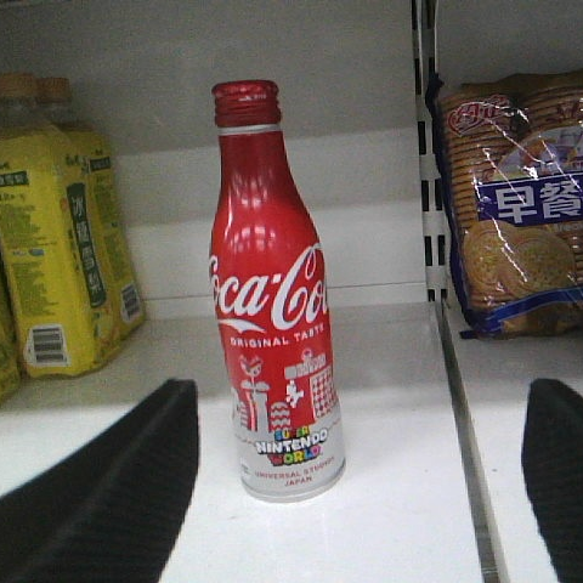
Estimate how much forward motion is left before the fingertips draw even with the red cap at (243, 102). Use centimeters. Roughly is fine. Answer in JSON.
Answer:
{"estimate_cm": 15}
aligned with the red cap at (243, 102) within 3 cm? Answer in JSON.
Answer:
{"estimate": false}
